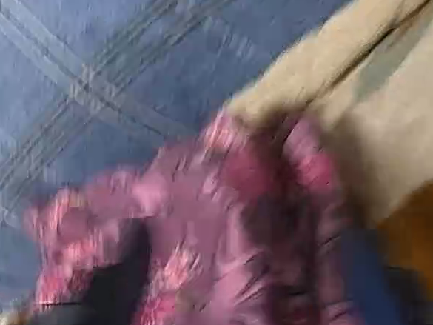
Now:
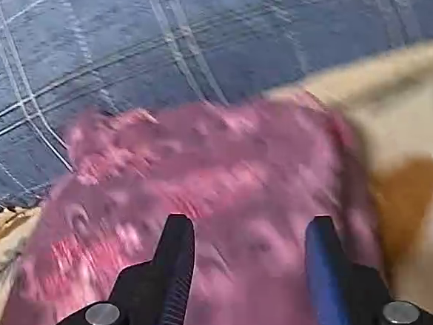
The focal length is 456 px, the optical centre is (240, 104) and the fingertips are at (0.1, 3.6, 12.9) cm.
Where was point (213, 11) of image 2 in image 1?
[102, 39]
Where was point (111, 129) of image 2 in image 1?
[49, 226]
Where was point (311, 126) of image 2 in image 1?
[243, 156]
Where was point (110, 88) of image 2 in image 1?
[53, 165]
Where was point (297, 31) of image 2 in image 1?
[219, 17]
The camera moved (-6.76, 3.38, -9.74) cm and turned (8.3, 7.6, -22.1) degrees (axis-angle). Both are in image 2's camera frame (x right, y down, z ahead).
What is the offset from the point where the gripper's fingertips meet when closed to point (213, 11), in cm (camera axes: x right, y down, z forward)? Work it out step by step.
Match in image 1: (102, 39)
Lens distortion: small
With the camera's turn undone = (102, 39) rotated by (-8.3, -7.6, 22.1) degrees = (61, 42)
Disparity in x = 61 - 213 = -152 px
Pixels from centre = 61 - 240 = -179 px
Depth = (focal length * move right - pixels from centre * move ahead) / disparity = (456 * (-6.76) - (-179) * (-9.74)) / (-152) = (-3082.56 - 1743.46) / (-152) = -4826.02 / (-152) = 31.8 cm
Right of the camera = (x - centre x) * depth / focal length = (213 - 240) * 31.8 / 456 = -1.9 cm
Down from the camera = (y - centre y) * depth / focal length = (11 - 104) * 31.8 / 456 = -6.5 cm
From the fingertips = (right, down, depth) - fingertips = (-1.9, -6.5, 31.8) - (0.1, 3.6, 12.9) = (-2.0, -10.1, 18.9) cm
Between the fingers? no
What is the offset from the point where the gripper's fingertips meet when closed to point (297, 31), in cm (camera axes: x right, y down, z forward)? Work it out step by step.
Match in image 1: (219, 17)
Lens distortion: small
With the camera's turn undone = (219, 17) rotated by (-8.3, -7.6, 22.1) degrees = (182, 69)
Disparity in x = 182 - 297 = -115 px
Pixels from centre = 182 - 240 = -58 px
Depth = (focal length * move right - pixels from centre * move ahead) / disparity = (456 * (-6.76) - (-58) * (-9.74)) / (-115) = (-3082.56 - 564.92) / (-115) = -3647.48 / (-115) = 31.7 cm
Right of the camera ≈ 4.1 cm
Down from the camera ≈ -5.2 cm
From the fingertips = (right, down, depth) - fingertips = (4.1, -5.2, 31.7) - (0.1, 3.6, 12.9) = (4.0, -8.8, 18.8) cm
Between the fingers? no
